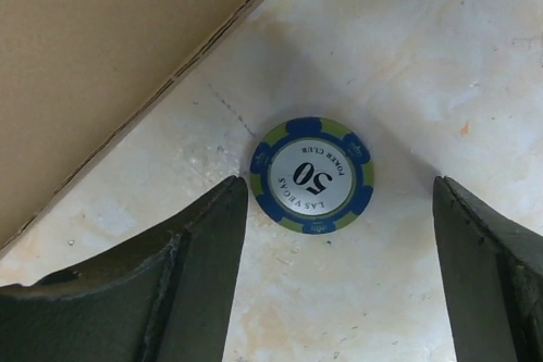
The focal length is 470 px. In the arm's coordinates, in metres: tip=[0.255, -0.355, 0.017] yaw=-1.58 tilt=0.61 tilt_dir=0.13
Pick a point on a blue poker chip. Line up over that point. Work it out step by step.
Blue poker chip: at (312, 177)
Going straight down, the gripper lands at: (339, 187)
Offset right in the picture ≈ -0.009 m
Offset up in the picture ≈ 0.003 m
Picture right, in the arm's axes = (cos(yaw), sin(yaw)) = (cos(-1.58), sin(-1.58)) = (-0.009, -1.000)
Picture up, in the arm's axes = (-sin(yaw), cos(yaw)) = (1.000, -0.009)
Move = offset right * picture right + offset up * picture up = -0.009 * (-0.009, -1.000) + 0.003 * (1.000, -0.009) = (0.003, 0.009) m
Goal = tip + move = (0.255, -0.355) + (0.003, 0.009) = (0.258, -0.346) m
Distance to move = sqrt(0.003^2 + 0.009^2) = 0.009 m
Lined up already (within 0.02 m)? 0.009 < 0.02, so yes
